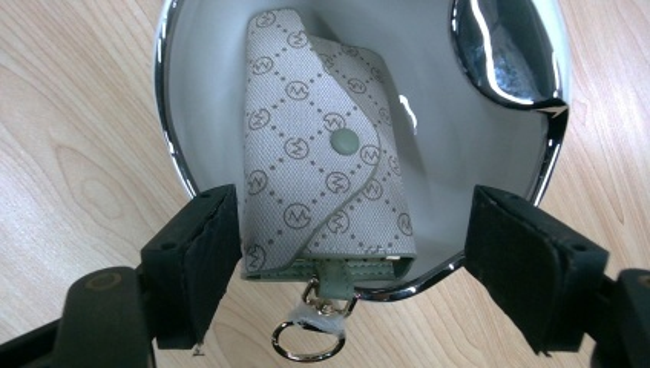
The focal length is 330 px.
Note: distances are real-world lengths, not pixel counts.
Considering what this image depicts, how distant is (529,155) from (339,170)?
6.2 cm

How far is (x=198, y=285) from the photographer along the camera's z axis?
0.070 m

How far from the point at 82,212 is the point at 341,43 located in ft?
0.512

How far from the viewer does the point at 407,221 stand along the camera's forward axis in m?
0.124

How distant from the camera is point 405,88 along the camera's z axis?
156 mm

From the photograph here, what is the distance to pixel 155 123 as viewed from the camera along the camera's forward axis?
173mm

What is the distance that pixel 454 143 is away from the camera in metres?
0.141

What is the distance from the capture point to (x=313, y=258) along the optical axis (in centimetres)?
11.8

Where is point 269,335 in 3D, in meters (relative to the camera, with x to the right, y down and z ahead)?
(-0.034, 0.094, 0.207)

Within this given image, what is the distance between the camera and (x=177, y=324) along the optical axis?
0.068 m

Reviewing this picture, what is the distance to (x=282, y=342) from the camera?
8.26 inches

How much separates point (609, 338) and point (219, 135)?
12.6 cm

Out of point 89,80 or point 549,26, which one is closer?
point 549,26

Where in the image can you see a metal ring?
(307,338)

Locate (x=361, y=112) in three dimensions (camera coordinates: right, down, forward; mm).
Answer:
(14, -27, 126)

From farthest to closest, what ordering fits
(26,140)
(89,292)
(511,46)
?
(26,140)
(511,46)
(89,292)

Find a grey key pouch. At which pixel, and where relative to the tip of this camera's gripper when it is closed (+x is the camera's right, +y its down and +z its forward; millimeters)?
(319, 154), offset (-11, -17, 5)

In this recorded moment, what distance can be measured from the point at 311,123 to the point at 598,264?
0.294 ft

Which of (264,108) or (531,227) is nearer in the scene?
(531,227)

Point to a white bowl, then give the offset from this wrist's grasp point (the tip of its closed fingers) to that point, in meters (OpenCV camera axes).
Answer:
(207, 46), offset (-0.052, -0.058, 0.011)
